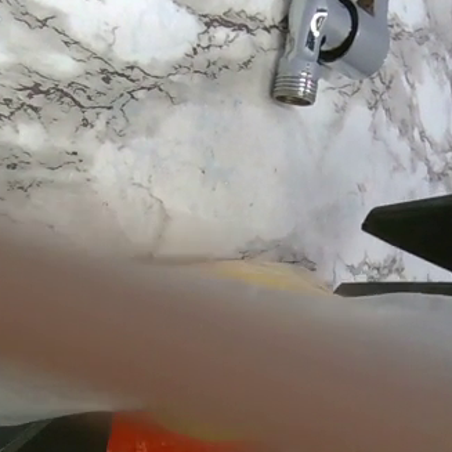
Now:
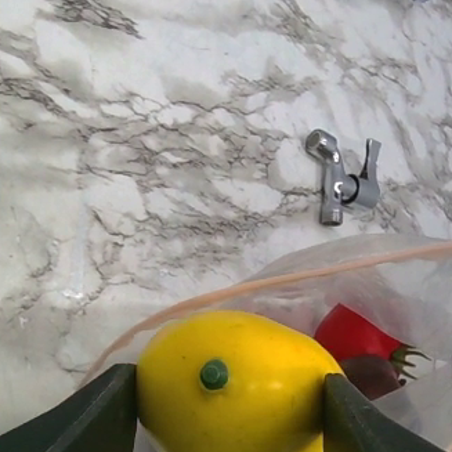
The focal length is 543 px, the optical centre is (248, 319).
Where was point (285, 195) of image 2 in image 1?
[207, 26]
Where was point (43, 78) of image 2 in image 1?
out of view
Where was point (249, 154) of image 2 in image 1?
out of view
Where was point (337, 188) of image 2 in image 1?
[315, 25]
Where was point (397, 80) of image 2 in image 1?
out of view
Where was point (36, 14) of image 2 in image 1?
out of view
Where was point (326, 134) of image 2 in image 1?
out of view
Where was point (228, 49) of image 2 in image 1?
out of view
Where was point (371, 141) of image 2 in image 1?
out of view
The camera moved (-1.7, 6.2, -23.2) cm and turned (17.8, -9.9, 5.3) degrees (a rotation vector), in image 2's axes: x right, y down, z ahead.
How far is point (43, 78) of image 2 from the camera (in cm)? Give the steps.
Same point in image 1: out of view, so can't triangulate
Depth by eye ≈ 31.8 cm
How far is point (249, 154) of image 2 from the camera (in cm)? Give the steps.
Same point in image 1: out of view, so can't triangulate
Depth by eye ≈ 43.6 cm
